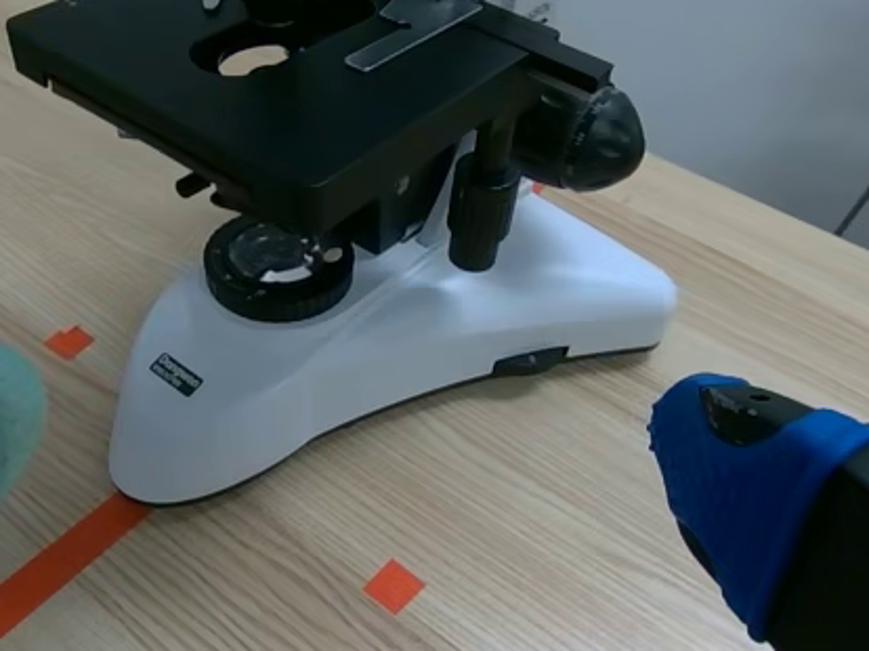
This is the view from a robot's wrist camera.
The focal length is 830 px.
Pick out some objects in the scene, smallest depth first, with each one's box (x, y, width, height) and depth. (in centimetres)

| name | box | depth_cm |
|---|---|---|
| orange tape square | [363, 561, 61, 54] | 35.4 |
| orange tape strip | [44, 326, 50, 35] | 42.7 |

